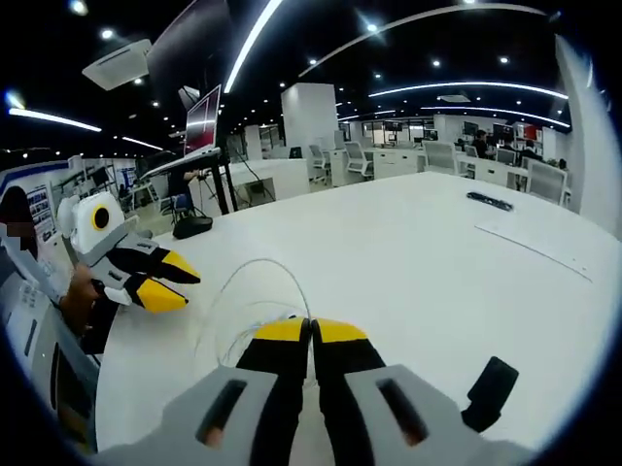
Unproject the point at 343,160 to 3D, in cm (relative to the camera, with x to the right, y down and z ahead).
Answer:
(58.2, -123.8, 341.3)

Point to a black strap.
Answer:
(489, 393)

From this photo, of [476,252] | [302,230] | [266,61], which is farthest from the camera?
[266,61]

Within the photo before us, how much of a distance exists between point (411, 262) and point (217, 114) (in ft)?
2.324

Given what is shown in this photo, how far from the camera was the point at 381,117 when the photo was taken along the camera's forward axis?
5.171 metres

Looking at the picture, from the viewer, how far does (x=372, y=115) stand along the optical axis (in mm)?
5158

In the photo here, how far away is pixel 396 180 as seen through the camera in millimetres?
721

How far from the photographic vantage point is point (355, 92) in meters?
4.709

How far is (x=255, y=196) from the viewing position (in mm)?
2535

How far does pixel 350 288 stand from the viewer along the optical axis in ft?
0.676

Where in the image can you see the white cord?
(257, 327)

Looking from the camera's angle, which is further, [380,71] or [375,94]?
[375,94]

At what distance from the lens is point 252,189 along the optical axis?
8.238 feet

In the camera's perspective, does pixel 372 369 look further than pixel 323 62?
No

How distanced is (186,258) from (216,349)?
0.687 feet

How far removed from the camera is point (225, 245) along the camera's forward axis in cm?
33.7

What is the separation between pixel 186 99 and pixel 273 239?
974 mm

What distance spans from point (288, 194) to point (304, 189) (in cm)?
19.8

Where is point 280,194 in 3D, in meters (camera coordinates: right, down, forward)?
(-0.301, -0.374, 2.048)

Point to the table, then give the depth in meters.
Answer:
(428, 262), 0.226 meters
